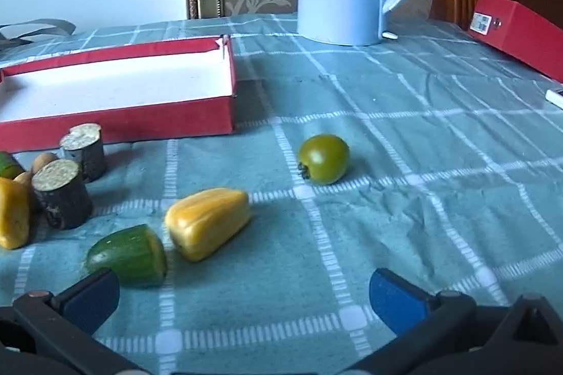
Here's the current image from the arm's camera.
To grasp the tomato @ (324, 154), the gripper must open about 3.5 cm.
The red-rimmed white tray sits 39.9 cm from the camera.
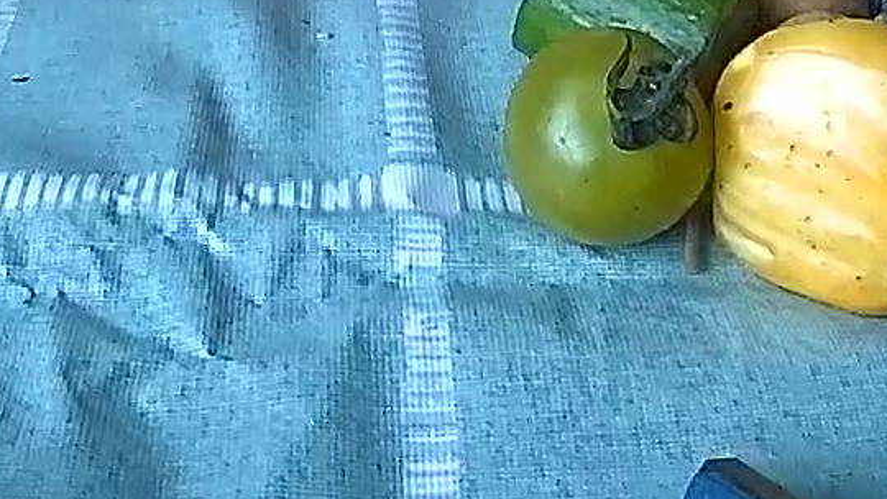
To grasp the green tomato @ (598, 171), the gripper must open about 3.2 cm.
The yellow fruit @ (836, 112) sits 17.1 cm from the camera.
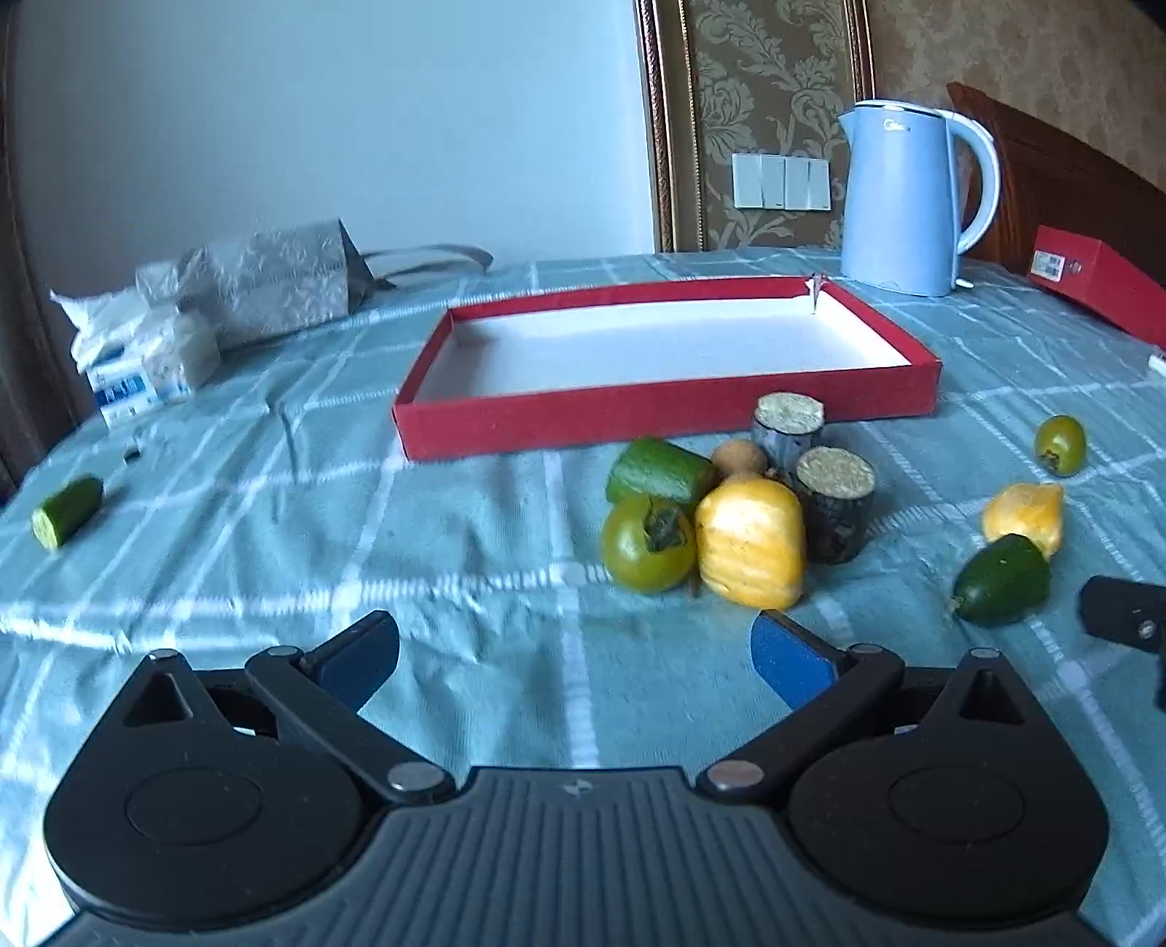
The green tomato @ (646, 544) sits 17.7 cm from the camera.
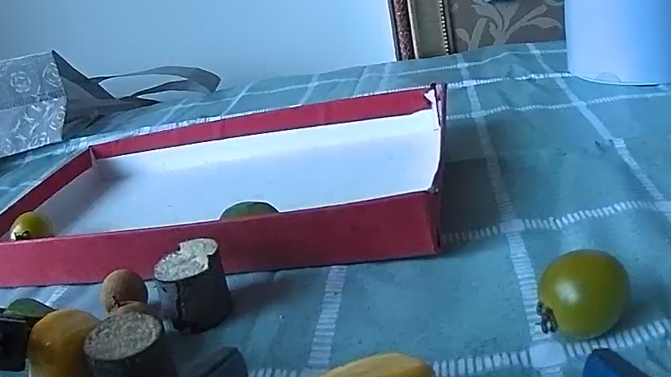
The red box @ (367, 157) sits 42.9 cm from the camera.
